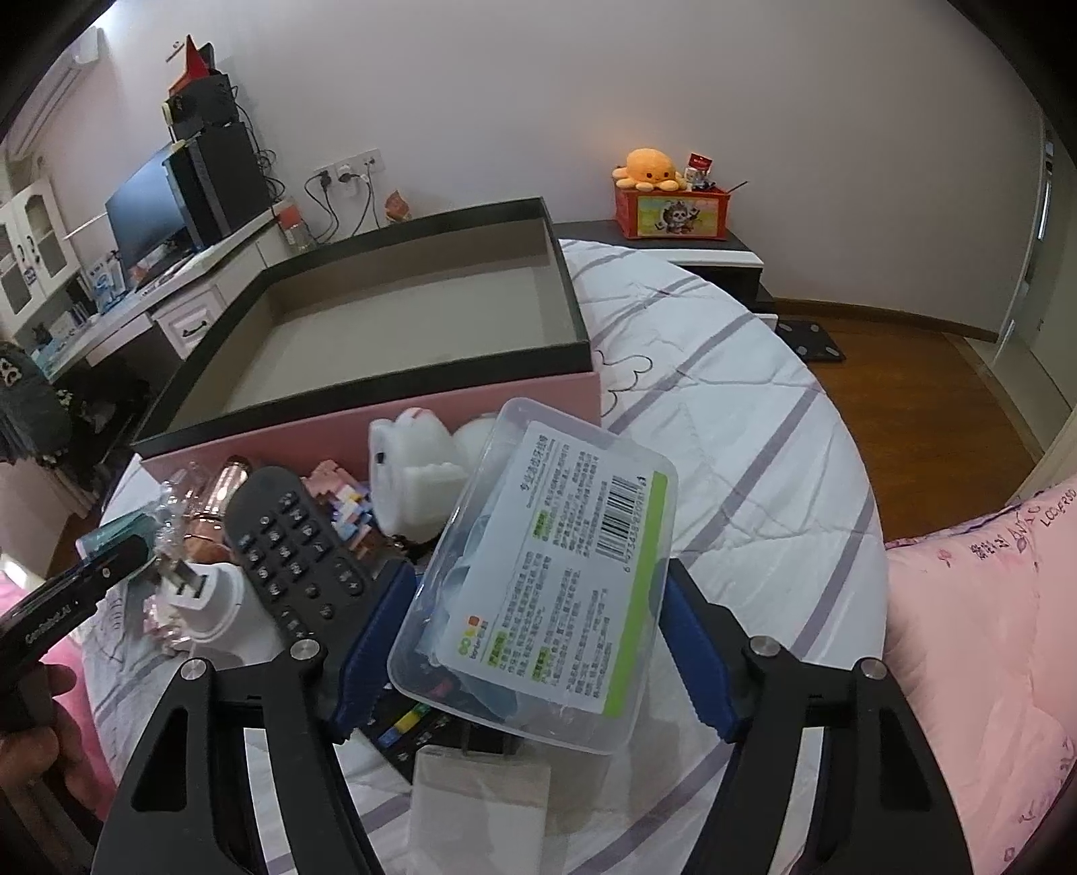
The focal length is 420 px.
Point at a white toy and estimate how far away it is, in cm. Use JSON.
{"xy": [418, 472], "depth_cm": 13.4}
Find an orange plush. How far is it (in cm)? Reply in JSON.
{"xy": [650, 169], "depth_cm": 91.8}
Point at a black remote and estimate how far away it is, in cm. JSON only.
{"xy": [297, 546], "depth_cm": 14.2}
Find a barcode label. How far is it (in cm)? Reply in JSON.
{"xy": [539, 573], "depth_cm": 10.0}
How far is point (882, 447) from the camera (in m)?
0.974
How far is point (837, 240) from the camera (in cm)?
116.1
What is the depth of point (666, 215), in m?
1.015
